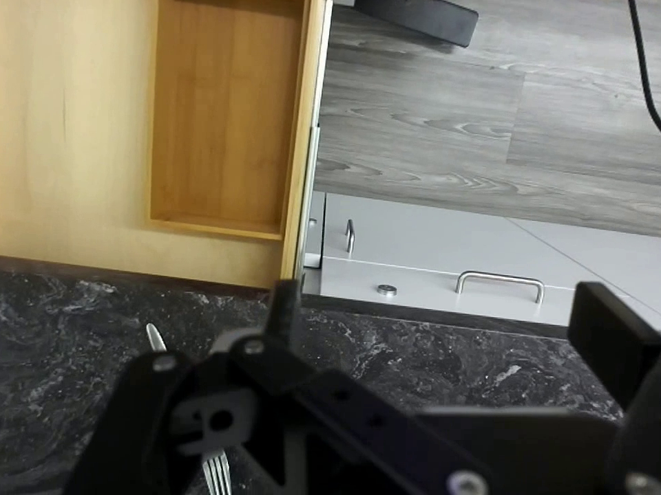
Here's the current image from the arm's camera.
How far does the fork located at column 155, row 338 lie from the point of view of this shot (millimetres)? The fork located at column 155, row 338 sits about 490 millimetres away.
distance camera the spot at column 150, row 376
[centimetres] Its depth is about 10.4 centimetres.
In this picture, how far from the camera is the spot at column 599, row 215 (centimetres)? Somewhere near 135.1 centimetres.
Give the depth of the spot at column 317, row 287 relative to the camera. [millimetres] Close to 599 millimetres.
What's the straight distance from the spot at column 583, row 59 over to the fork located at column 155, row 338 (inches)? Roughly 48.7 inches.
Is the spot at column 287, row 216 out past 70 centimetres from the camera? no
